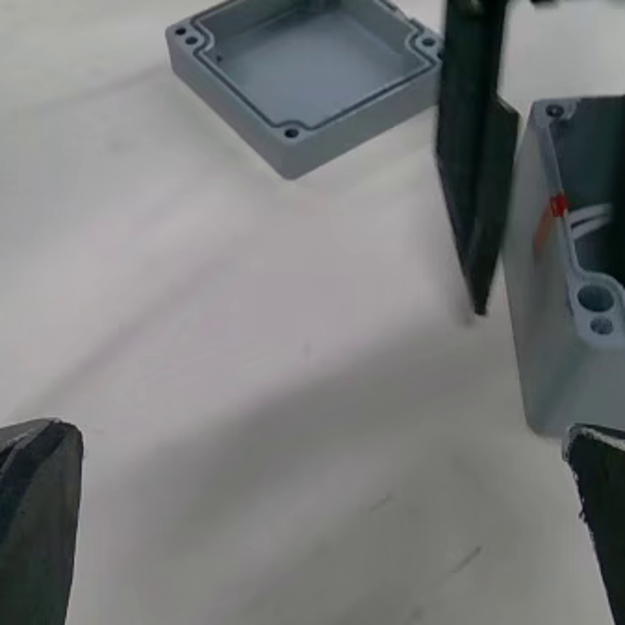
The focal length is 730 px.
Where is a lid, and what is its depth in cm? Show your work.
Position in the image: (303, 63)
Edge pixels: (216, 112), (401, 13)
Span in the image = sqrt((401 - 216)^2 + (112 - 13)^2) = 210 px
True span: about 7.2 cm
Distance = focal length * true span / span in the image = 730 * 7.2 / 210 = 25.0 cm
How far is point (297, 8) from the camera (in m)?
0.265
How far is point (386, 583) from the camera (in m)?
0.162
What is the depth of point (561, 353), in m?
0.160
